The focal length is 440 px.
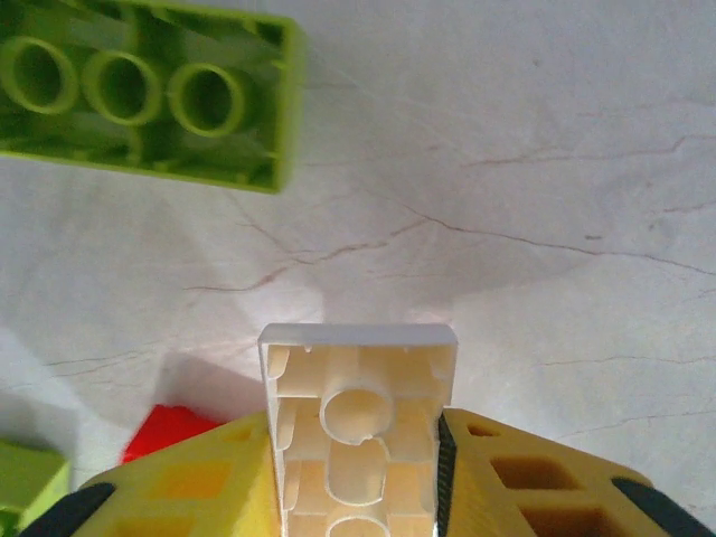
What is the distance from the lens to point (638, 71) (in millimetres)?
98

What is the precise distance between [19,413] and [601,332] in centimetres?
18.0

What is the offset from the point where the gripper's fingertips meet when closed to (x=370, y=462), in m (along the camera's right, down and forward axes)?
(0.002, 0.002, -0.008)

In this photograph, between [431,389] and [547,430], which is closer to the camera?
[431,389]

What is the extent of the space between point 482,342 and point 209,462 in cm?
8.2

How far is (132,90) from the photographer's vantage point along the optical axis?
0.291ft

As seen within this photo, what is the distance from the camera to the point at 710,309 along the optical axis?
0.118 metres

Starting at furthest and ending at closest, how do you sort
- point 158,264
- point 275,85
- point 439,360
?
point 158,264 > point 275,85 > point 439,360

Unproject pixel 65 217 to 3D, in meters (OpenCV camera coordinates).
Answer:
(-0.076, -0.014, 0.115)

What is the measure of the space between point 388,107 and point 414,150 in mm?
12

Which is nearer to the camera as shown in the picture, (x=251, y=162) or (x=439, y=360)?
(x=439, y=360)

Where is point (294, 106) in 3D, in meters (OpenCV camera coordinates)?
(-0.012, -0.035, 0.095)

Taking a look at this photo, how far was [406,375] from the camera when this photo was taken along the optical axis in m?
0.075

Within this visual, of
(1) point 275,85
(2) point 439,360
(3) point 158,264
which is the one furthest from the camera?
(3) point 158,264

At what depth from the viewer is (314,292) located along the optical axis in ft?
0.395

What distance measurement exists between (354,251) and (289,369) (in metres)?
0.048

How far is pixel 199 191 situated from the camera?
111mm

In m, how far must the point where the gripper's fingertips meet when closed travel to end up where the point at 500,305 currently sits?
0.054

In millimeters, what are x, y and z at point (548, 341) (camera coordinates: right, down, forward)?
(55, 20, 124)

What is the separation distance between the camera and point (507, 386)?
130 mm

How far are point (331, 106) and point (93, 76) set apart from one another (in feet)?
0.159

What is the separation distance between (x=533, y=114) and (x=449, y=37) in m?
0.026

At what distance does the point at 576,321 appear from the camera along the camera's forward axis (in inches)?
4.77

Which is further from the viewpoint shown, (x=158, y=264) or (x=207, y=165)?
(x=158, y=264)

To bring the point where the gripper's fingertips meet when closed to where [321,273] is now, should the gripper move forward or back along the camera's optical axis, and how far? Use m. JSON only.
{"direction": "forward", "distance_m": 0.026}

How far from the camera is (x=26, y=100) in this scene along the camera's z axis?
8.4 cm

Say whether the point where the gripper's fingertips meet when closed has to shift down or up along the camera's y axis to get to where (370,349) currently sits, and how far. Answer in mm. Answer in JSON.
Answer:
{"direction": "up", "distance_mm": 22}
